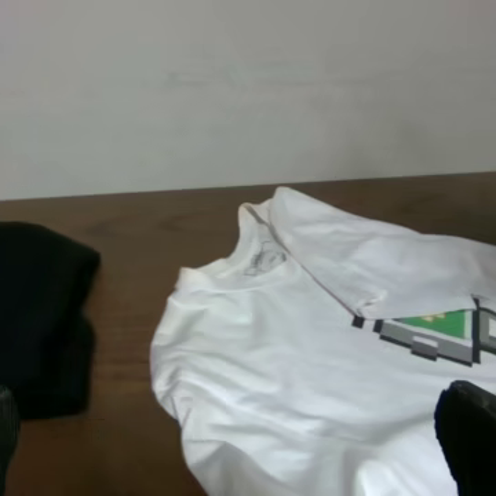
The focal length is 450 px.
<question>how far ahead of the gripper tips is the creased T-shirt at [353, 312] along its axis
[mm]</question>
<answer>It's 260 millimeters.</answer>
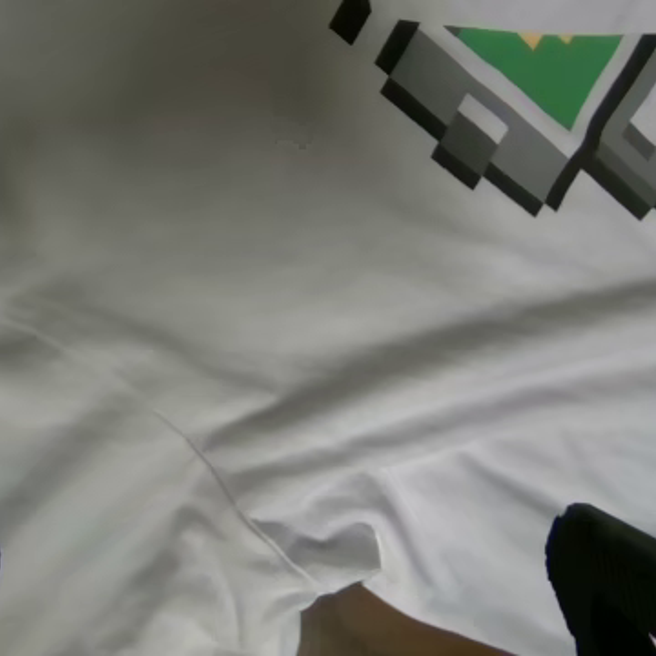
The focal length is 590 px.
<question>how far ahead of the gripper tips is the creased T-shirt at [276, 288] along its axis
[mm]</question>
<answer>It's 104 millimeters.</answer>
